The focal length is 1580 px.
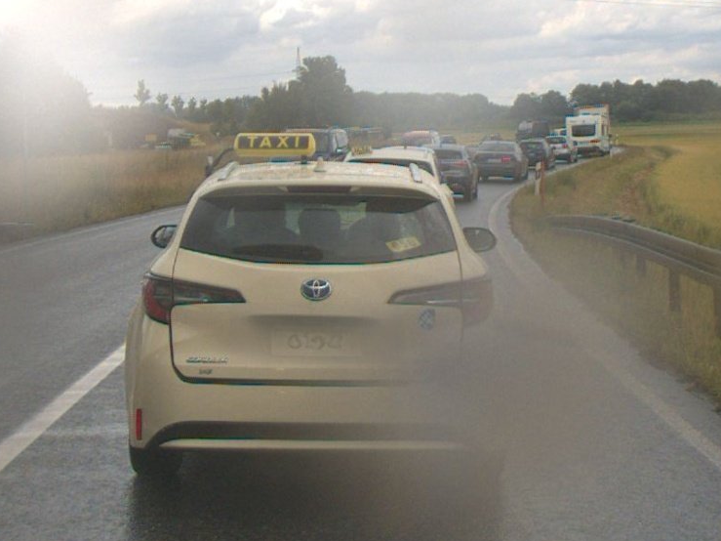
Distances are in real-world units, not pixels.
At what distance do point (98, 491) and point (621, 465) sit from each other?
2.65 m

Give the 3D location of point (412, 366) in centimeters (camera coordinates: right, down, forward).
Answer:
(21, 37, 641)

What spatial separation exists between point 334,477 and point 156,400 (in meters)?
0.91

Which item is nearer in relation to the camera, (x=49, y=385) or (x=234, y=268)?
(x=234, y=268)

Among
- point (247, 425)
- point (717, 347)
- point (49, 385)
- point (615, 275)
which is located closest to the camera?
point (247, 425)

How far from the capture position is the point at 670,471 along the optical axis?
7.73m

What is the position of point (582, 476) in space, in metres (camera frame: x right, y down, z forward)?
(1.06, 0.93, 7.64)

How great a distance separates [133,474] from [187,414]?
41 centimetres

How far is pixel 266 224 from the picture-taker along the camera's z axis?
7040mm

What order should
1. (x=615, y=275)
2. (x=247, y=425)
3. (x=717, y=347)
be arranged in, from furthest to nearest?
(x=615, y=275)
(x=717, y=347)
(x=247, y=425)

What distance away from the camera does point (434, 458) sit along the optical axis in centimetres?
641

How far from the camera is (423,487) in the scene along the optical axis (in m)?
6.59

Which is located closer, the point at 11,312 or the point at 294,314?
the point at 294,314

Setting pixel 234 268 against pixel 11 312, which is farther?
pixel 11 312

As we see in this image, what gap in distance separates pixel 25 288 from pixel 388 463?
11.4 metres

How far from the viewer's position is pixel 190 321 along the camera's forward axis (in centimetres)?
645

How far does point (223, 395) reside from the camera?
640 centimetres

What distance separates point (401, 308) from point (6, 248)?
60.0 ft

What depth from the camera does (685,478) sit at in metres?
7.61

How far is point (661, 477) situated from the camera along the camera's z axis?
7620 millimetres

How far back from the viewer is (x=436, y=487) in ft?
22.7

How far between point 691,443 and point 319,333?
2840mm

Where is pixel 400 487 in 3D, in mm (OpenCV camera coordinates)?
(168, 857, 6652)
